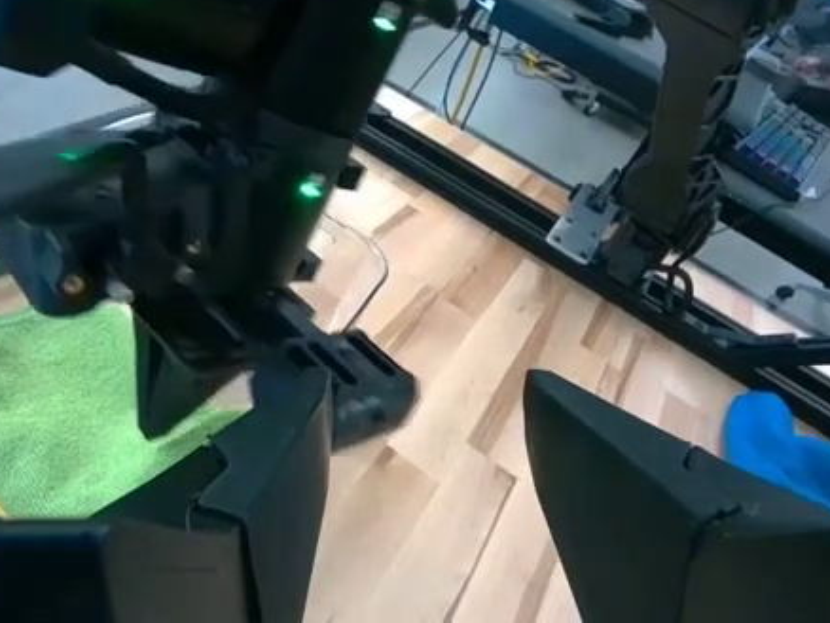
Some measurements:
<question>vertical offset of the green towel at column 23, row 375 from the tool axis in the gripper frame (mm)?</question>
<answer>Go 92 mm down.</answer>
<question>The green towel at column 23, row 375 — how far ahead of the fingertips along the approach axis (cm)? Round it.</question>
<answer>It's 18 cm.</answer>
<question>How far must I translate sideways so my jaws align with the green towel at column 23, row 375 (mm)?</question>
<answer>188 mm left, more or less.</answer>
